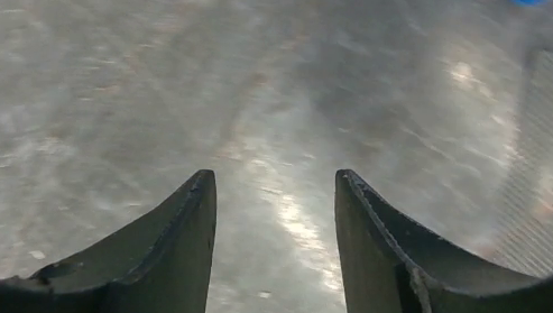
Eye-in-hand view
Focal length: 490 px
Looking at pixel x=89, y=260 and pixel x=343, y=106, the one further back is pixel x=343, y=106.
